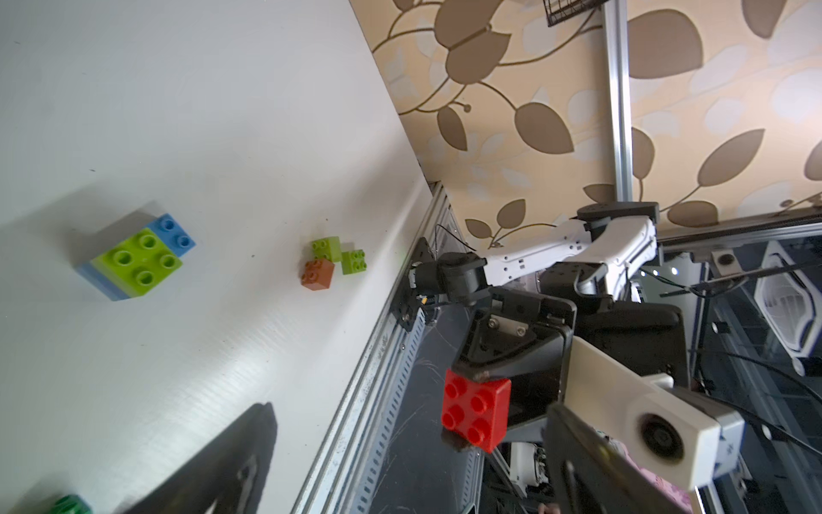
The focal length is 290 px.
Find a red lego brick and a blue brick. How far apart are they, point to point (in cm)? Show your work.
Red lego brick: at (475, 404), depth: about 15.4 cm
Blue brick: at (164, 225), depth: about 22.9 cm
Difference across the image: about 25.1 cm
Depth difference = 22.9 - 15.4 = 7.5 cm
Total distance = sqrt(difference across the image^2 + depth difference^2) = sqrt(25.1^2 + 7.5^2) = 26.2 cm
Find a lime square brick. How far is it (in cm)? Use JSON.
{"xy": [141, 261], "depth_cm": 18.7}
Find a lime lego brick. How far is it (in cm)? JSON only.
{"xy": [355, 264], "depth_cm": 41.5}
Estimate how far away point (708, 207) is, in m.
0.62
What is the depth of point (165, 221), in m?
0.23
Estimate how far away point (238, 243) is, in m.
0.30
